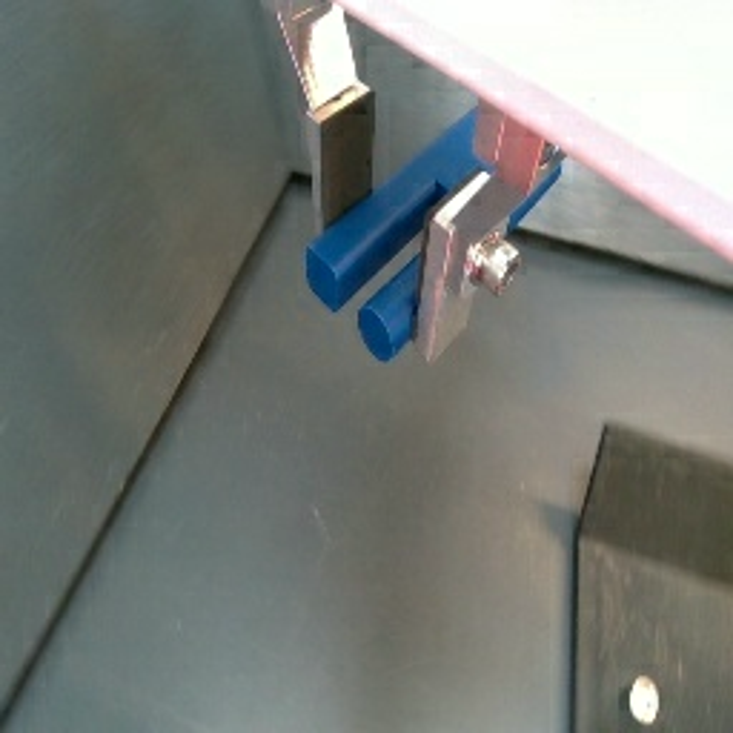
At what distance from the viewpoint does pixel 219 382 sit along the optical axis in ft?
0.810

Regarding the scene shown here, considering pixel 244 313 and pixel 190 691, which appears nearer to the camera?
pixel 190 691

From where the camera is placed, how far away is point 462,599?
19.4cm

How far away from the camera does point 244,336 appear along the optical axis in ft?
0.860

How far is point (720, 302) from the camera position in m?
0.272

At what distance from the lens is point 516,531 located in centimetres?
20.8

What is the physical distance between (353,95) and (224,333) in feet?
0.508

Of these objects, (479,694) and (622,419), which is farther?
(622,419)

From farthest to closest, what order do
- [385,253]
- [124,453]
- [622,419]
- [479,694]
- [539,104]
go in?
1. [622,419]
2. [124,453]
3. [479,694]
4. [385,253]
5. [539,104]

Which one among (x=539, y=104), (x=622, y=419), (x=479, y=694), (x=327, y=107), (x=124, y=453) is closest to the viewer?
(x=539, y=104)

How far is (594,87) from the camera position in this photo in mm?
64

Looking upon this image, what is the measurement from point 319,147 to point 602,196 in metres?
0.220

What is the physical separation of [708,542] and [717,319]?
13.0 cm

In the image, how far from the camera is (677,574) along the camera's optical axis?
0.191 meters

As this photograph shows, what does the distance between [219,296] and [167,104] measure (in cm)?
8.7

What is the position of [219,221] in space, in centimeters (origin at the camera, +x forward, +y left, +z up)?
(27.0, 8.4, 6.7)

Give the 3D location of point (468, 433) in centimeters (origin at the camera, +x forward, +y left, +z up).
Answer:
(23.2, -5.7, -2.5)

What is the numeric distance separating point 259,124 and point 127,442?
181 mm

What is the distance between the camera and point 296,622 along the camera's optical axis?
19.0cm

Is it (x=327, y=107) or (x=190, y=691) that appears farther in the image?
(x=190, y=691)

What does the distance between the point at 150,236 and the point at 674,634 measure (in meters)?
0.279

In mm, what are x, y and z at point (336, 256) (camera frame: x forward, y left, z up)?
(140, 7, 27)

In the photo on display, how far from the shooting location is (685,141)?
0.058 meters
